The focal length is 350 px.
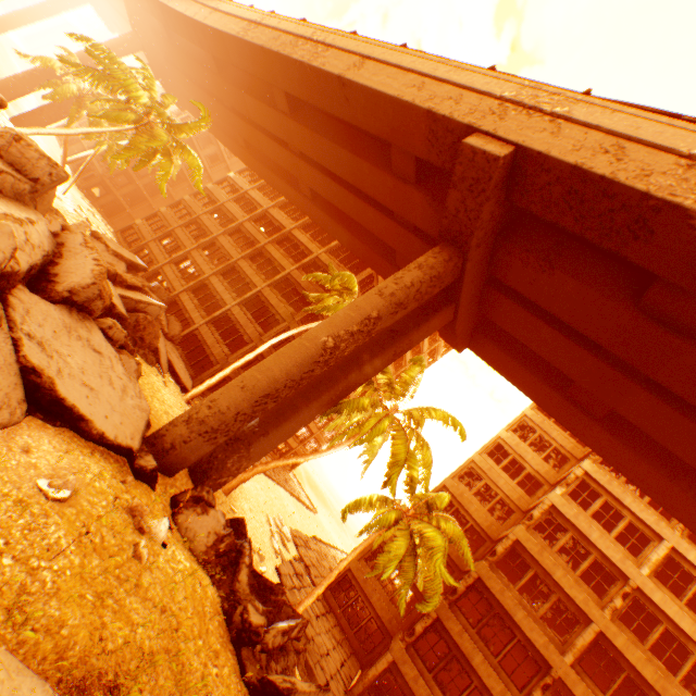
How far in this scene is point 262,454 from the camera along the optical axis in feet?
47.6

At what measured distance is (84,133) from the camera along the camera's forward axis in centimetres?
2255

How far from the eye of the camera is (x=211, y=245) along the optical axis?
117ft

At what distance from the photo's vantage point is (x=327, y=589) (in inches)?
944

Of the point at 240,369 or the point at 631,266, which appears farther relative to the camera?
the point at 240,369

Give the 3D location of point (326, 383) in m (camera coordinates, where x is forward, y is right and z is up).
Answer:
(14.76, -0.90, -1.50)

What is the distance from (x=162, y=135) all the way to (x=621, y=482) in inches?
1346

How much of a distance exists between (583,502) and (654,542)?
490 centimetres

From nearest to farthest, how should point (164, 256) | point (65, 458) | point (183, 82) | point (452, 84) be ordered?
point (65, 458) < point (452, 84) < point (164, 256) < point (183, 82)

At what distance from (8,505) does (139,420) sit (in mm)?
5234

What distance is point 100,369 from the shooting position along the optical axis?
974 centimetres

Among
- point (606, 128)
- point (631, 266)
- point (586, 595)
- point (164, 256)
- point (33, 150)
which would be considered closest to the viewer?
point (33, 150)

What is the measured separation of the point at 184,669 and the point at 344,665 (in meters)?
16.6

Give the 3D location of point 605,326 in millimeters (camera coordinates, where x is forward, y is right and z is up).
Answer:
(12148, 8978, 740)

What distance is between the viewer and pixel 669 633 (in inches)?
724

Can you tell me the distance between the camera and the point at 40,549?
5402 millimetres

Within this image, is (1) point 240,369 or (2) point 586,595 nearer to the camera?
(2) point 586,595

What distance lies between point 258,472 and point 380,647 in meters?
15.6

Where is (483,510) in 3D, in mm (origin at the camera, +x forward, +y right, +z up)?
(25234, 9818, -11789)

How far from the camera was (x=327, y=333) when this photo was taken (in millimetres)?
12547

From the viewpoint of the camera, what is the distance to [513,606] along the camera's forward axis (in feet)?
59.2

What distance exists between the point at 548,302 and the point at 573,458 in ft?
61.0

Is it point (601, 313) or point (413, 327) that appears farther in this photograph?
point (413, 327)
